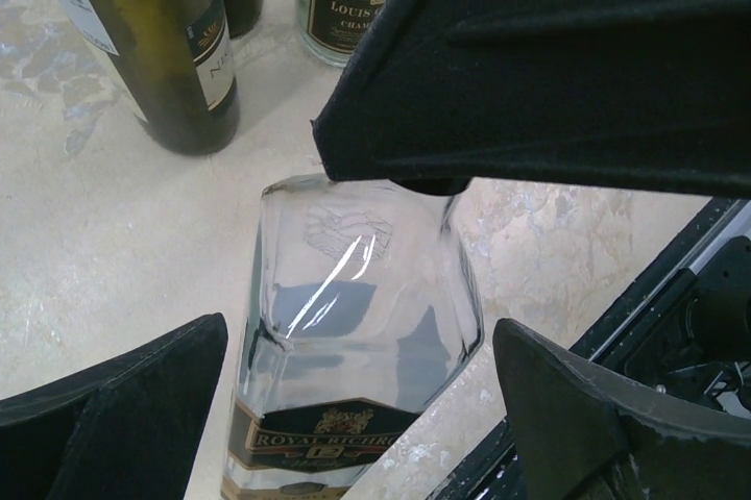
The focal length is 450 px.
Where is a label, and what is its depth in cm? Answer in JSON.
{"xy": [331, 436], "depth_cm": 15.0}
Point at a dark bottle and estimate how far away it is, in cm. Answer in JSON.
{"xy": [241, 25], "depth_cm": 35.8}
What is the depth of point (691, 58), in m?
0.061
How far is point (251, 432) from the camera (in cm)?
14.4
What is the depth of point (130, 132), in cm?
33.8
